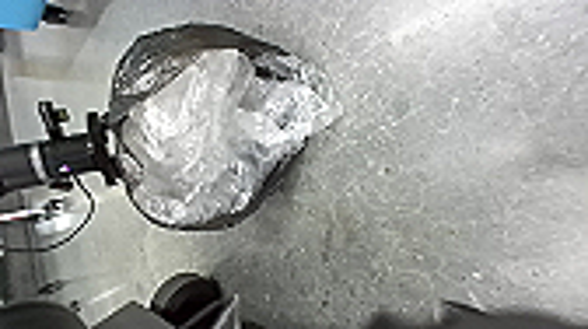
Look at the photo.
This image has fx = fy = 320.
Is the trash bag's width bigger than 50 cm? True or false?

False

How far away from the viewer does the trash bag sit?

35.2 cm

